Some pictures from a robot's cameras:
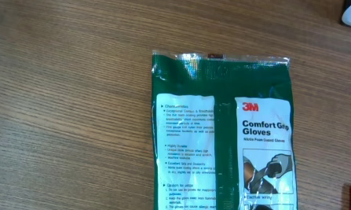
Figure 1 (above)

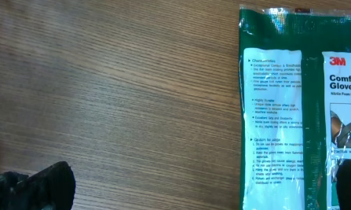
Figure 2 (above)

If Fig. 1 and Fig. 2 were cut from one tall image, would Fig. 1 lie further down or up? Up
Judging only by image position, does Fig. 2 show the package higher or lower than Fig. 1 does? Higher
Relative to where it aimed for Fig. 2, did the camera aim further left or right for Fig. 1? Right
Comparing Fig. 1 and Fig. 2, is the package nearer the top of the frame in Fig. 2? Yes
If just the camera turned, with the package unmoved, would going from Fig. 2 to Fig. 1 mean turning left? No
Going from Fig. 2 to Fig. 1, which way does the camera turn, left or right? Right
